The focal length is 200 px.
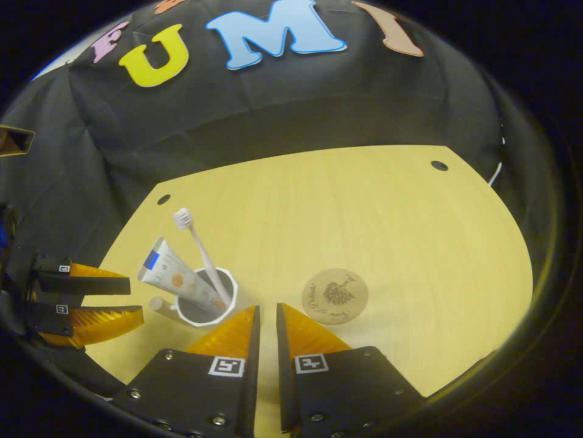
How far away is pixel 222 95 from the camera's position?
46.2 cm

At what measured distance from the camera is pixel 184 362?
0.054m

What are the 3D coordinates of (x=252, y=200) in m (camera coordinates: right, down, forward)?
(-0.085, -0.048, 0.437)

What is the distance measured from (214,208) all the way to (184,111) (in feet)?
1.345

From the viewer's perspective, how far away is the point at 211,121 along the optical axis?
0.532m

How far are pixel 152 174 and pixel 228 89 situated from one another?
539mm

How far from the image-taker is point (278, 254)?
0.300m

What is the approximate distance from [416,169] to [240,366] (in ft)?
1.803

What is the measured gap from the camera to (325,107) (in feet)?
1.585

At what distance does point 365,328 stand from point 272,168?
19.61 inches

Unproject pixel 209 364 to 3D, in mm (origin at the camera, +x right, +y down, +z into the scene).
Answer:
(-31, 68, 57)

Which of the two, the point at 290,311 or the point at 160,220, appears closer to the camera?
the point at 290,311

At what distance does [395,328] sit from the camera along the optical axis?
179mm

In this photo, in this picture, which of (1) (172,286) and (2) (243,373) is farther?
(1) (172,286)

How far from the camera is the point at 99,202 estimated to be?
656mm

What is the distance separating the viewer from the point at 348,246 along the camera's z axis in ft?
0.972

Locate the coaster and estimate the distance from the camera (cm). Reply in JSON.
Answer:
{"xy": [334, 296], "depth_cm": 23.1}

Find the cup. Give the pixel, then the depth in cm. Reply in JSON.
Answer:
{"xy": [207, 297], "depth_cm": 16.7}

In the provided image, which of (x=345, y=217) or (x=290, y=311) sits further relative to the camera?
(x=345, y=217)
